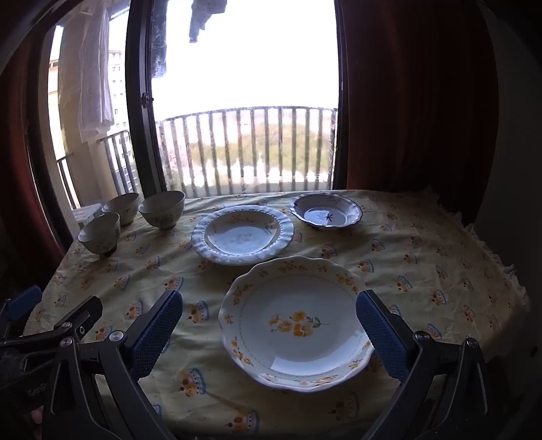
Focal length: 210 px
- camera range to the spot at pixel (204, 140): 28 in
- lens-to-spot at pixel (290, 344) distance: 10 in
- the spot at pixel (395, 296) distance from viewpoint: 12 in
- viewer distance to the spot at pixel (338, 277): 12 in
